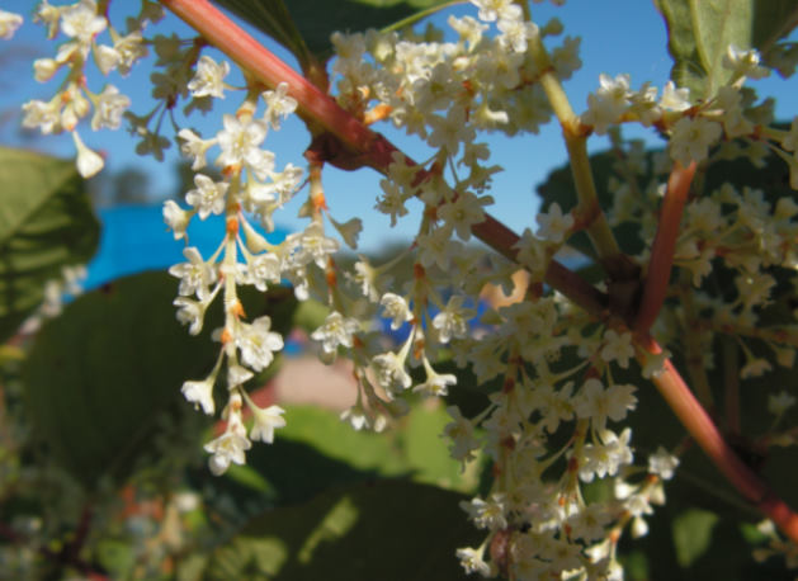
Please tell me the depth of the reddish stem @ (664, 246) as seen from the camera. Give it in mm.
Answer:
about 153 mm
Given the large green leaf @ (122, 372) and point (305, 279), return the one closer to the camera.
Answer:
point (305, 279)
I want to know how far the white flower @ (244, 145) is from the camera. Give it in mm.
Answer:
about 136 mm
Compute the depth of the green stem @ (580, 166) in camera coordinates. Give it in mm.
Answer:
about 150 mm
